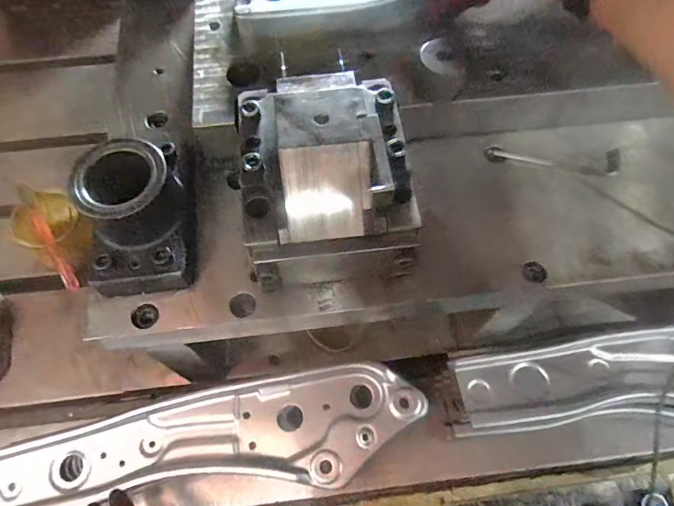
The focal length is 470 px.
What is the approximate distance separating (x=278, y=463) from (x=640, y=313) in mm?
458

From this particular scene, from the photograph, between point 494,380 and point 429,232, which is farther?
point 494,380

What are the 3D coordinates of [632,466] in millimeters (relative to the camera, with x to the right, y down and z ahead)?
(337, 244, 538)

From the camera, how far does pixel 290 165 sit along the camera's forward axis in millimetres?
325

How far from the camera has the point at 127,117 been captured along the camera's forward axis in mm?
467

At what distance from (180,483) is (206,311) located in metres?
0.273

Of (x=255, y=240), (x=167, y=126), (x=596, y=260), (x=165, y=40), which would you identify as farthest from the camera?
(x=165, y=40)

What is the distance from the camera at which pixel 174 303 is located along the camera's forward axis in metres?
0.379

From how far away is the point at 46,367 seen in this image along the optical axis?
581 mm

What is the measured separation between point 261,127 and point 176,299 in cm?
15.3

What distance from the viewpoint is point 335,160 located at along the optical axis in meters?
0.327

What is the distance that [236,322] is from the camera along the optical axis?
0.381m

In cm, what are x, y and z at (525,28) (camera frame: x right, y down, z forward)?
(16.8, -20.0, 42.1)

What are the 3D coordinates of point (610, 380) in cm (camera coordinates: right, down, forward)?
(30.1, 14.0, 51.8)

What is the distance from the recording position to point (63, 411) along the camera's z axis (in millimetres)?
594

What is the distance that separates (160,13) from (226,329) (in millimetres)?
369

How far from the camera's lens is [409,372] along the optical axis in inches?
22.20

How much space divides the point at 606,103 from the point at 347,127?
10.53 inches

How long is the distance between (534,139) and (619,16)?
0.526 ft

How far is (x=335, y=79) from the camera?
35.6cm

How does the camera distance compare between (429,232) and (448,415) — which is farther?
(448,415)

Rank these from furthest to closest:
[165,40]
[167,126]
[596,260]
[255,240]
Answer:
[165,40]
[167,126]
[596,260]
[255,240]

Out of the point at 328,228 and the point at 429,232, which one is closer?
the point at 328,228
